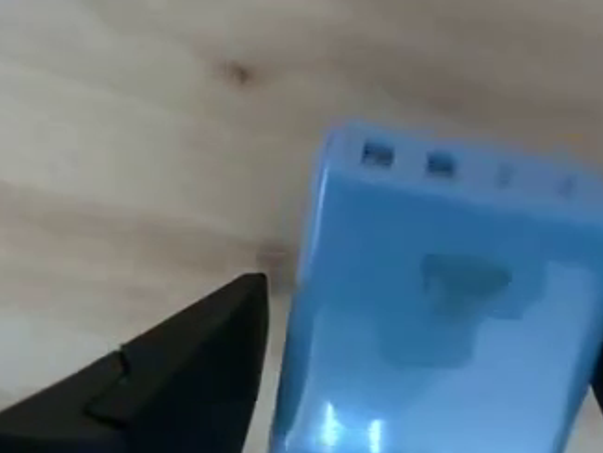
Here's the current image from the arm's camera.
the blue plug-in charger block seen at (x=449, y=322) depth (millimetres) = 82
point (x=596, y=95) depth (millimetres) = 91
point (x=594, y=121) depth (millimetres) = 92
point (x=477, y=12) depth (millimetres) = 89
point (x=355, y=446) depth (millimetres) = 90
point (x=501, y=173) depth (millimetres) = 83
